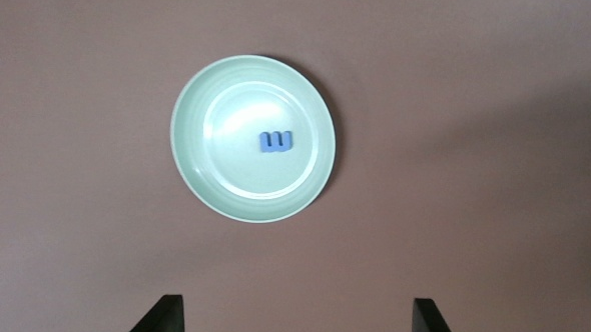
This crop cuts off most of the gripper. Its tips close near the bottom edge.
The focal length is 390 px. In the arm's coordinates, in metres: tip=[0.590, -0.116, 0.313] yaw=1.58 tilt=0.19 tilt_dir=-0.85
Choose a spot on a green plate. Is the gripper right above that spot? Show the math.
Green plate: pixel (254, 139)
Spot straight below the gripper: (352, 167)
Error right in the picture ≈ -0.119 m
Error up in the picture ≈ 0.035 m
Picture right, in the arm's axes = (cos(yaw), sin(yaw)) = (cos(1.58), sin(1.58)) = (-0.009, 1.000)
Picture up, in the arm's axes = (-sin(yaw), cos(yaw)) = (-1.000, -0.009)
Move = error right * picture right + error up * picture up = -0.119 * (-0.009, 1.000) + 0.035 * (-1.000, -0.009) = (-0.034, -0.119) m
New position = tip + move = (0.590, -0.116) + (-0.034, -0.119) = (0.556, -0.235) m
Distance to move = sqrt((-0.034)^2 + (-0.119)^2) = 0.124 m
Lined up (within 0.02 m)? 0.124 >= 0.02, so no
